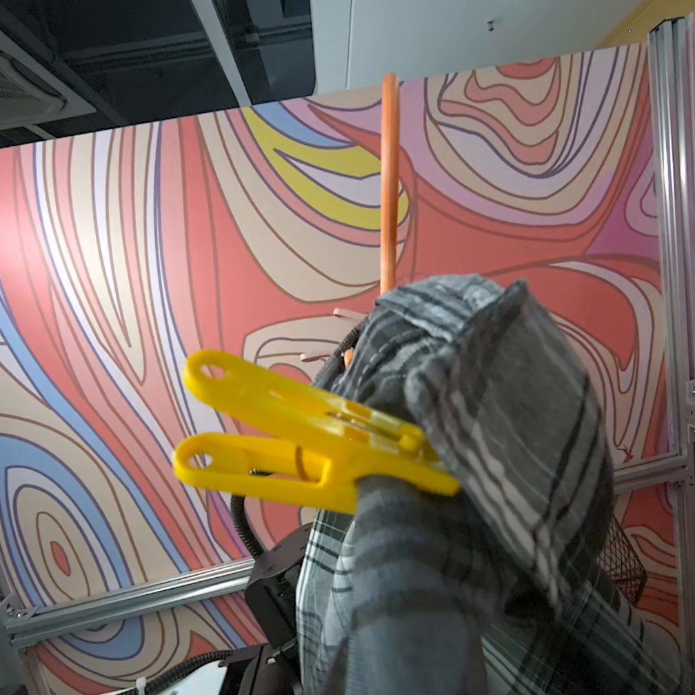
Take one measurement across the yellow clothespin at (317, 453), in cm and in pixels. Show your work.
Physical size ≈ 2.3 cm
Opposite edges: (308, 506), (328, 392)
Size in the image = √((328 - 308)² + (506 - 392)²) = 116 px
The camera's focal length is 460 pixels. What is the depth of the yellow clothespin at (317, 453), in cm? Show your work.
Depth = focal length · physical size / size in the image = 460 · 2.3 / 116 = 9.1 cm
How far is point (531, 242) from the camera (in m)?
0.65
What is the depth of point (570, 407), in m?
0.11
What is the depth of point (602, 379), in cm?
69.9
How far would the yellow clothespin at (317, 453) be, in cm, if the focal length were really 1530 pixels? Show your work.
Depth = focal length · physical size / size in the image = 1530 · 2.3 / 116 = 30.3 cm
